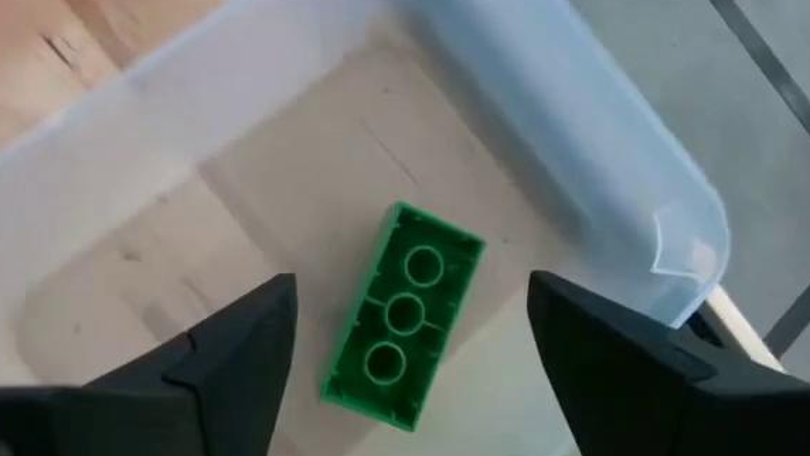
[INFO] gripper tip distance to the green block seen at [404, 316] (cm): 4.0
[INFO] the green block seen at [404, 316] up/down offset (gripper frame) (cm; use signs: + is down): 2.7
